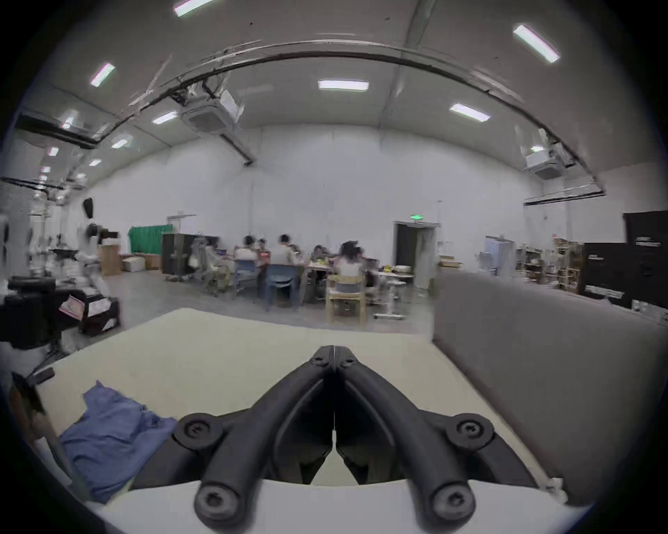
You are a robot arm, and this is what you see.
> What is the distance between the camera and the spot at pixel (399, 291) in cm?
497
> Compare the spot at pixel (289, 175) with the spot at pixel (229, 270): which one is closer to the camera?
spot at pixel (229, 270)
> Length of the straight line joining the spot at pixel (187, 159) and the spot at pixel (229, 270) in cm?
614
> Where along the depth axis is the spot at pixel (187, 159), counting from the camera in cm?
586
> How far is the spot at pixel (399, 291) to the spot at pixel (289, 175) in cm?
488
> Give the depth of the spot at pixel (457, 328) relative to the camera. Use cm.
93
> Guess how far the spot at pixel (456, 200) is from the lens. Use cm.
584
